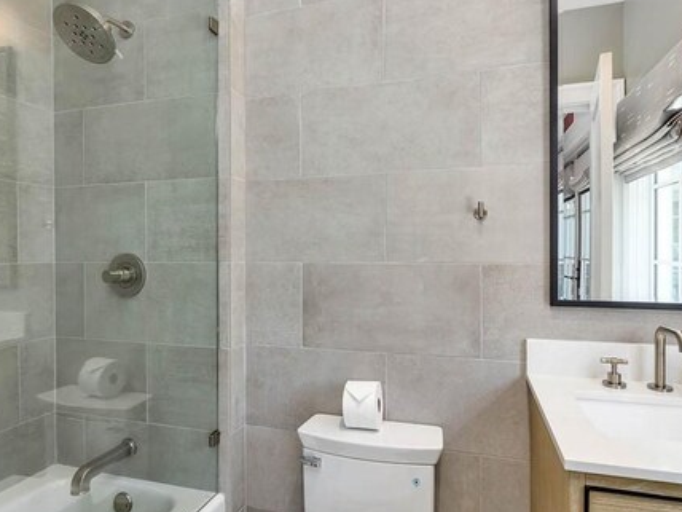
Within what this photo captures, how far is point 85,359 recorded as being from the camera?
142cm

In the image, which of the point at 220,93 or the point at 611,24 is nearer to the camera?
the point at 611,24

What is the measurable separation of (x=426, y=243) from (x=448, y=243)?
0.07m

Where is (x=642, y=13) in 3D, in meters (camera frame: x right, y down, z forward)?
(0.81, -0.65, 1.27)

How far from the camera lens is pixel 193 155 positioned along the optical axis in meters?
1.52

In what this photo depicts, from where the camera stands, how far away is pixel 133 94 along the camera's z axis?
1.46m

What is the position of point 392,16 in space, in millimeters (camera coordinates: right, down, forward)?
(160, -743, 1464)

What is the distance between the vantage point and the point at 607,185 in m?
1.29

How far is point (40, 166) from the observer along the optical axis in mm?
1443

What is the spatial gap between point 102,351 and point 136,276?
0.25 meters

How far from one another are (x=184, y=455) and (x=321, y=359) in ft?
1.73

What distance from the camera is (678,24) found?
4.07ft

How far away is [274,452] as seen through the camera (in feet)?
5.19

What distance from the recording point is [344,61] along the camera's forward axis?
1.51 metres

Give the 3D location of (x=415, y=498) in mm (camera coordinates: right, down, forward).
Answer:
(208, 682, 1319)

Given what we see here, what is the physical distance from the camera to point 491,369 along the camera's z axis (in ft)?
4.53

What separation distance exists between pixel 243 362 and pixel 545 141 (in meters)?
1.18

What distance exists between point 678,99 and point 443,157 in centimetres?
60

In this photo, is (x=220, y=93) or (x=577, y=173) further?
(x=220, y=93)

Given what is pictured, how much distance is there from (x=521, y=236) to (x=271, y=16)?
109 centimetres
